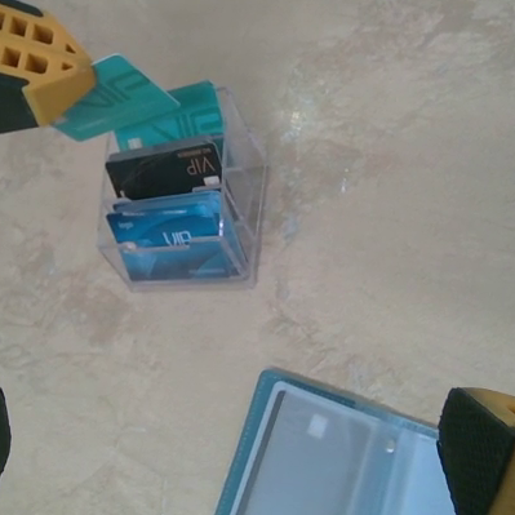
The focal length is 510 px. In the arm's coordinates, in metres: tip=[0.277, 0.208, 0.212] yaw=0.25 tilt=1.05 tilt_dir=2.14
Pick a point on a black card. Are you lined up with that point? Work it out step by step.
Black card: pixel (163, 168)
Going straight down, the gripper lands at: (416, 470)
Offset right in the image ≈ -0.122 m
Offset up in the image ≈ 0.184 m
Image right, in the arm's axes = (cos(yaw), sin(yaw)) = (cos(0.25), sin(0.25)) = (0.969, 0.247)
Image up, in the arm's axes = (-sin(yaw), cos(yaw)) = (-0.247, 0.969)
Move = offset right × image right + offset up × image up = -0.122 × (0.969, 0.247) + 0.184 × (-0.247, 0.969) = (-0.164, 0.148) m
Target = tip + move = (0.277, 0.208) + (-0.164, 0.148) = (0.113, 0.356) m
Distance to move = √((-0.164)² + 0.148²) = 0.221 m
Lined up (within 0.02 m)? 0.221 ≥ 0.02, so no
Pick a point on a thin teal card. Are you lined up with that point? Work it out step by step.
Thin teal card: pixel (131, 102)
Going straight down, the gripper lands at: (416, 470)
Offset right in the image ≈ -0.105 m
Offset up in the image ≈ 0.188 m
Image right, in the arm's axes = (cos(yaw), sin(yaw)) = (cos(0.25), sin(0.25)) = (0.969, 0.247)
Image up, in the arm's axes = (-sin(yaw), cos(yaw)) = (-0.247, 0.969)
Move = offset right × image right + offset up × image up = -0.105 × (0.969, 0.247) + 0.188 × (-0.247, 0.969) = (-0.148, 0.156) m
Target = tip + move = (0.277, 0.208) + (-0.148, 0.156) = (0.129, 0.364) m
Distance to move = √((-0.148)² + 0.156²) = 0.215 m
Lined up (within 0.02 m)? 0.215 ≥ 0.02, so no
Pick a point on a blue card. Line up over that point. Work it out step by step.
Blue card: pixel (168, 238)
Going straight down, the gripper lands at: (416, 470)
Offset right in the image ≈ -0.130 m
Offset up in the image ≈ 0.144 m
Image right, in the arm's axes = (cos(yaw), sin(yaw)) = (cos(0.25), sin(0.25)) = (0.969, 0.247)
Image up, in the arm's axes = (-sin(yaw), cos(yaw)) = (-0.247, 0.969)
Move = offset right × image right + offset up × image up = -0.130 × (0.969, 0.247) + 0.144 × (-0.247, 0.969) = (-0.162, 0.107) m
Target = tip + move = (0.277, 0.208) + (-0.162, 0.107) = (0.115, 0.315) m
Distance to move = √((-0.162)² + 0.107²) = 0.194 m
Already lined up (within 0.02 m)? 0.194 ≥ 0.02, so no
